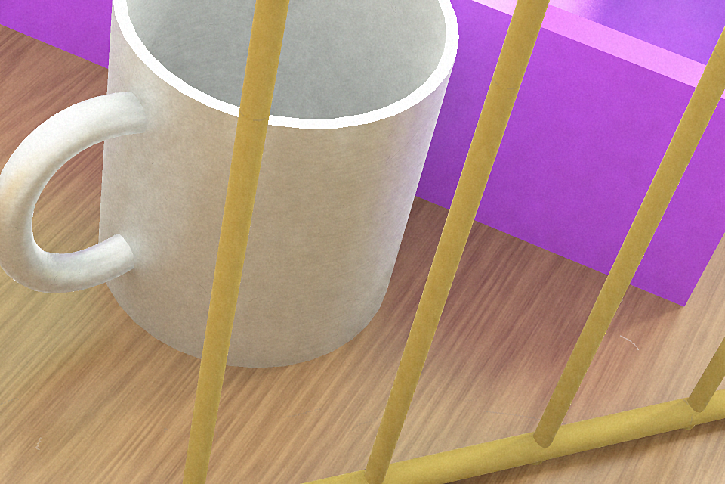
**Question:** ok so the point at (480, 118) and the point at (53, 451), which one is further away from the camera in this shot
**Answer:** Comparing how far the point at (480, 118) and the point at (53, 451) are from the camera, the farther is the point at (53, 451).

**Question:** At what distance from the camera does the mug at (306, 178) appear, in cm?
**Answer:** Measured from the camera, the mug at (306, 178) is 32.0 centimetres away.

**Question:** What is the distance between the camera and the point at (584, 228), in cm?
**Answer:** The range from the camera to the point at (584, 228) is 40.9 centimetres.

